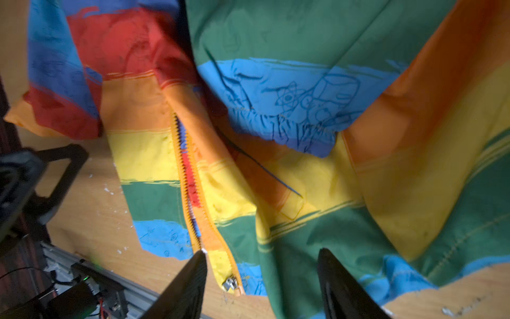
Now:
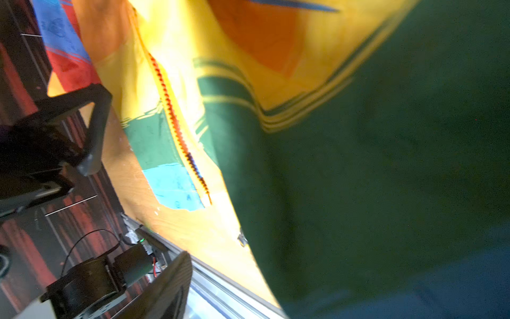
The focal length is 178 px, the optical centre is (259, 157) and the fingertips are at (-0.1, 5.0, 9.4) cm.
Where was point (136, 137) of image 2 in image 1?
[135, 194]
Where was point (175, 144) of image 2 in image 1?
[183, 212]
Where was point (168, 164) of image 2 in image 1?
[165, 220]
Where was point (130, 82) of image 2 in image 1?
[146, 158]
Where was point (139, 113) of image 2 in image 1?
[148, 179]
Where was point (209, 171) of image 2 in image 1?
[211, 237]
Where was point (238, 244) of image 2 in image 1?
[220, 287]
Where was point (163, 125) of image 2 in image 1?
[172, 195]
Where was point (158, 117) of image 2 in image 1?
[167, 186]
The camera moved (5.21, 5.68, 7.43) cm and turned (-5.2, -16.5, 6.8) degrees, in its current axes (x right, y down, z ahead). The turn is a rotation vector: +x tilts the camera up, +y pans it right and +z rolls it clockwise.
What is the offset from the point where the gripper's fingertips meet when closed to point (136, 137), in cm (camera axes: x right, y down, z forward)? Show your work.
Match in image 1: (135, 194)
Lens distortion: small
With the camera's turn undone = (135, 194) rotated by (5.2, 16.5, -6.8) degrees = (204, 183)
Shift in x = 204 − 136 = 68 px
Pixels from centre = 204 − 259 = -55 px
Depth = (focal length × move right − pixels from centre × move ahead) ÷ shift = (178 × 5.21 − (-55) × 7.43) ÷ 68 = (927.38 − (-408.65)) ÷ 68 = 1336.03 ÷ 68 = 19.6 cm
Right of the camera = (x − centre x) × depth ÷ focal length = (136 − 259) × 19.6 ÷ 178 = -13.5 cm
Down from the camera = (y − centre y) × depth ÷ focal length = (137 − 157) × 19.6 ÷ 178 = -2.2 cm
Offset = (right, down, depth) − fingertips = (-13.5, -2.2, 19.6) − (-0.1, 5.0, 9.4) = (-13.4, -7.2, 10.2) cm
Between the fingers? no
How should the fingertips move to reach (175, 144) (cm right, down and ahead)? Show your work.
Match in image 1: (183, 212)
Lens distortion: small
With the camera's turn undone = (183, 212) rotated by (5.2, 16.5, -6.8) degrees = (245, 196)
Shift in x = 245 − 175 = 70 px
Pixels from centre = 245 − 259 = -14 px
Depth = (focal length × move right − pixels from centre × move ahead) ÷ shift = (178 × 5.21 − (-14) × 7.43) ÷ 70 = (927.38 − (-104.02)) ÷ 70 = 1031.4 ÷ 70 = 14.7 cm
Right of the camera = (x − centre x) × depth ÷ focal length = (175 − 259) × 14.7 ÷ 178 = -6.9 cm
Down from the camera = (y − centre y) × depth ÷ focal length = (144 − 157) × 14.7 ÷ 178 = -1.1 cm
Offset = (right, down, depth) − fingertips = (-6.9, -1.1, 14.7) − (-0.1, 5.0, 9.4) = (-6.8, -6.1, 5.3) cm
Between the fingers? no
